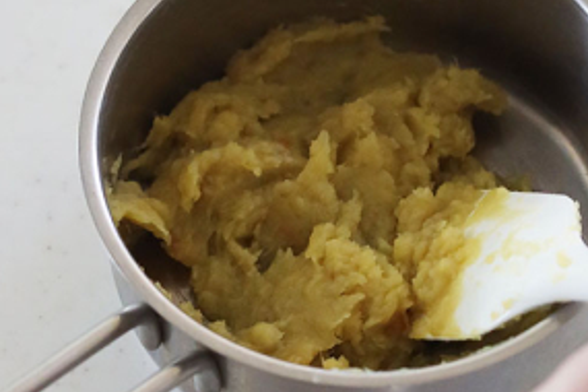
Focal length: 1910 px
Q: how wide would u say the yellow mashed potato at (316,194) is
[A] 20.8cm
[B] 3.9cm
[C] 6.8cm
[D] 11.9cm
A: D
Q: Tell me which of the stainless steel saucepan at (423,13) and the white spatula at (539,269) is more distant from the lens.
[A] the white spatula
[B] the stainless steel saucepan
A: B
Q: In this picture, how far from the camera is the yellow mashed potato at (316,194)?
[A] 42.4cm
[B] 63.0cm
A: B
